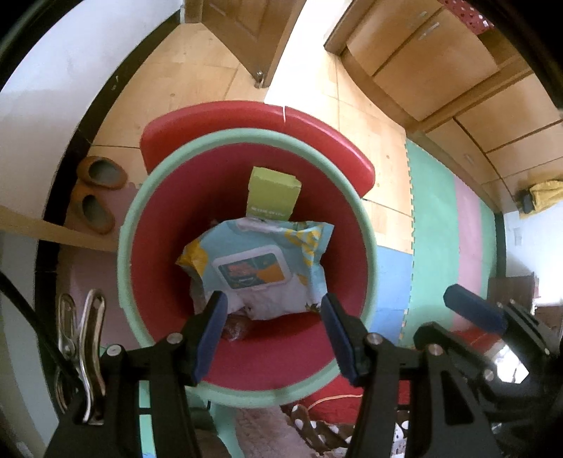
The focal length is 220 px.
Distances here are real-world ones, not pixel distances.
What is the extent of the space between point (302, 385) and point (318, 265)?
13.5cm

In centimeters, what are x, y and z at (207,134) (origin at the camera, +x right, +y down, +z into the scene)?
(-5.8, -9.5, 17.1)

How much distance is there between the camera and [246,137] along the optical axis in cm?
18.2

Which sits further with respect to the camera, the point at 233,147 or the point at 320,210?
the point at 320,210

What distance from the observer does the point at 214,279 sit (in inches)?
11.07

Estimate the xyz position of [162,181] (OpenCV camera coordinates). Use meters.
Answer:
(-0.096, -0.052, 0.167)

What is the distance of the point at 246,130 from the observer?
7.09 inches

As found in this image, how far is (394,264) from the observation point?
0.800 metres

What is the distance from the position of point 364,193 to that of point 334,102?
2.775ft

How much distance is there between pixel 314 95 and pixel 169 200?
92.6 centimetres

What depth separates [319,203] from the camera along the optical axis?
24.0 centimetres

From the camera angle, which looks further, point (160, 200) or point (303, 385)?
point (160, 200)

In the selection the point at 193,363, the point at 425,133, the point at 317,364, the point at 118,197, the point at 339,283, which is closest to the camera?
the point at 193,363

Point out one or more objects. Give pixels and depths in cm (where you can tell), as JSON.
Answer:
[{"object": "green carton", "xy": [273, 194], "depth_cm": 22.6}, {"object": "metal clip", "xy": [83, 352]}, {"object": "red bin", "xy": [169, 226], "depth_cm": 22.4}]

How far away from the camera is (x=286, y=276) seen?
271mm

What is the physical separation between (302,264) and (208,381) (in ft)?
0.528

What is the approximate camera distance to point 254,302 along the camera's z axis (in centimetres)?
30.3

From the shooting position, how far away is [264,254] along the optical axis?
25.9 centimetres
